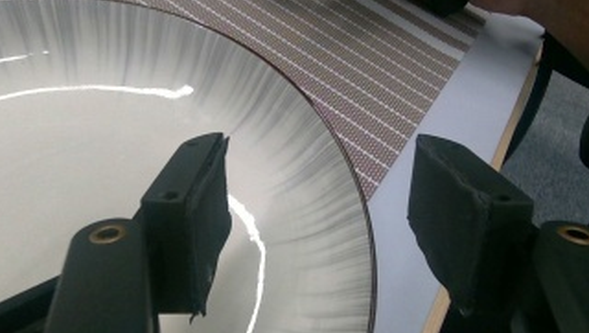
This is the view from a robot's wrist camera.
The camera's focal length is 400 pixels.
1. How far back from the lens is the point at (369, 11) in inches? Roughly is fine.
11 inches
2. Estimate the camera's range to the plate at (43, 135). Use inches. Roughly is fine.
6 inches
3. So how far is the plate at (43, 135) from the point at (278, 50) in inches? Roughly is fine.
5 inches
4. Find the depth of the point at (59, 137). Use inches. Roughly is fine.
6 inches
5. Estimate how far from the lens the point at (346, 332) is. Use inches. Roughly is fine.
5 inches
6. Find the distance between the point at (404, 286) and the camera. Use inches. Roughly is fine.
7 inches
